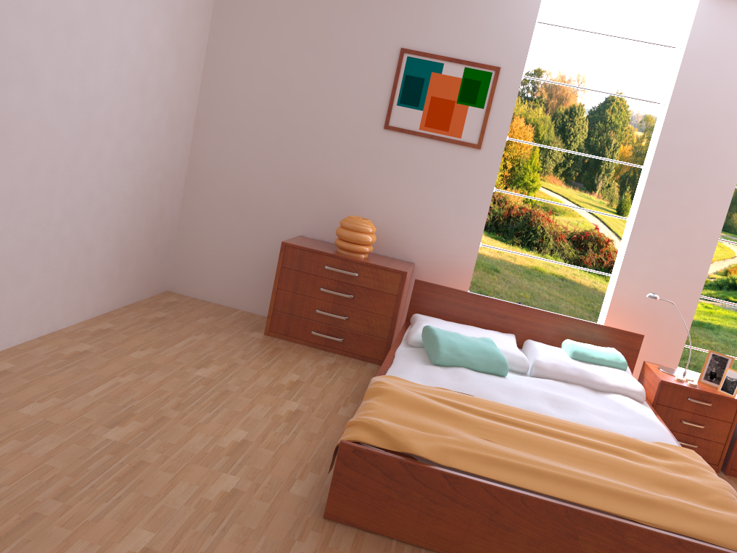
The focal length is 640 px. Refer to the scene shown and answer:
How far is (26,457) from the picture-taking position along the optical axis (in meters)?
2.24

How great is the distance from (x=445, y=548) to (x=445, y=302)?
203 centimetres

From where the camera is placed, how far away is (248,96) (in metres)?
4.34

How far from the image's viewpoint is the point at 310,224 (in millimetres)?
4402

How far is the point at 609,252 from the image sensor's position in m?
6.07

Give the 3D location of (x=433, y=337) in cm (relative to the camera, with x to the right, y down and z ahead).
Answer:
(34, 31, 333)

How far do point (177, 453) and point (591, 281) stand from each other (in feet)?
15.4

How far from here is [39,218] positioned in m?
3.09

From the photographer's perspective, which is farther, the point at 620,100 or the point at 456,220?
the point at 620,100

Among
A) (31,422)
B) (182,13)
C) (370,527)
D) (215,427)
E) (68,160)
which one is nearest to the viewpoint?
(370,527)

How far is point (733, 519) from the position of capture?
7.19ft

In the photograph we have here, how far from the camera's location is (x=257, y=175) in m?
4.41

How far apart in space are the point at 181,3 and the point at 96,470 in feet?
9.35

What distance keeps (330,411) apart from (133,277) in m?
1.74

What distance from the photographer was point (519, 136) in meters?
6.05

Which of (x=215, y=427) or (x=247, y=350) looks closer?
(x=215, y=427)

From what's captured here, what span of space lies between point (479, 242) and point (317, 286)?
111 cm

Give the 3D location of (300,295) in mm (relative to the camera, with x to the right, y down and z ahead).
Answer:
(-428, 121, 4062)

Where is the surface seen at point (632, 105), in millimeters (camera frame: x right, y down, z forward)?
(2407, -1555, 5856)

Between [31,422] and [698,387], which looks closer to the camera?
[31,422]

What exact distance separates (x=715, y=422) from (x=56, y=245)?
3.58m

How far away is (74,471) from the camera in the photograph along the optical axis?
2.22 metres

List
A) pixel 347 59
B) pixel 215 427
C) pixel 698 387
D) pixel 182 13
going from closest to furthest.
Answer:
pixel 215 427 → pixel 698 387 → pixel 182 13 → pixel 347 59
